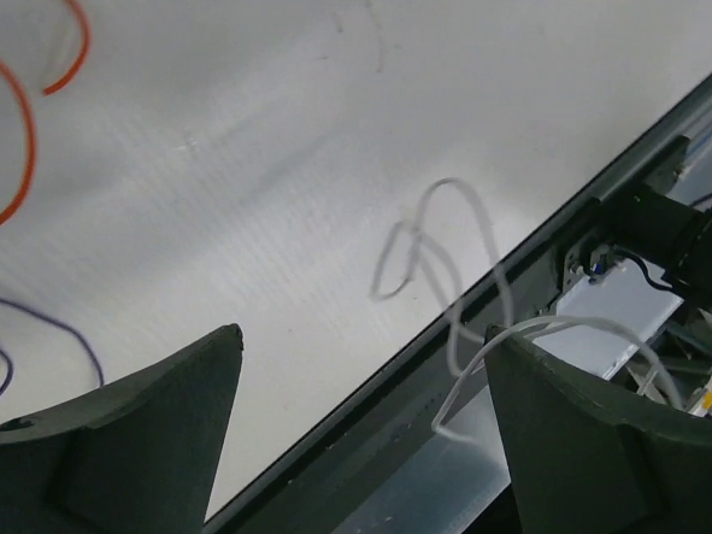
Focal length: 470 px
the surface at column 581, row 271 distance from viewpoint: 46.4 centimetres
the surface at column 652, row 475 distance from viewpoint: 6.1 centimetres
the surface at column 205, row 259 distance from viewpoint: 21.3 centimetres
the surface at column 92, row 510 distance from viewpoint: 7.0 centimetres
